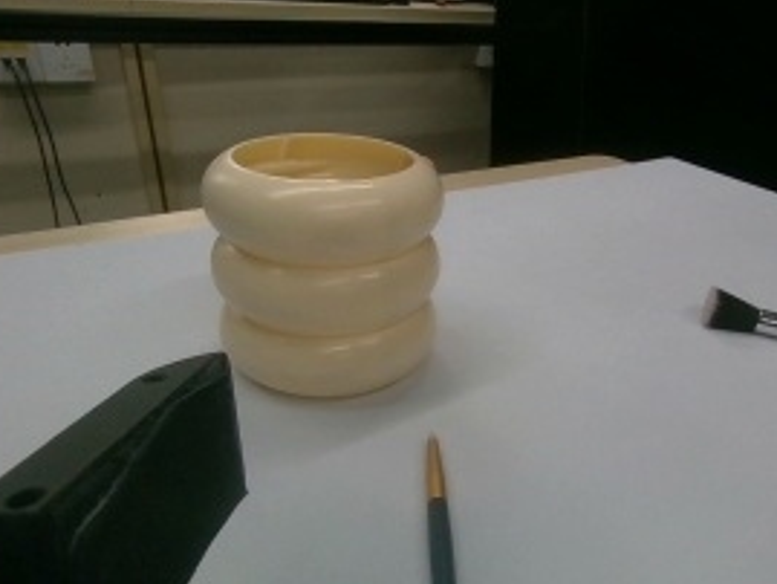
Q: Ranking the thin brush at 729,313 and the pencil at 437,484 by distance from the camera, which comes out farther?
A: The thin brush is farther.
Q: How wide does the cream ribbed holder at 322,200 measure? Round it.
A: Around 10 centimeters, I'd say.
Q: Distance of the cream ribbed holder at 322,200 from the lens? Round it.
A: 24 centimeters.
Q: Checking: how far is the cream ribbed holder at 322,200 from the thin brush at 729,313? Round it.
A: Approximately 25 centimeters.
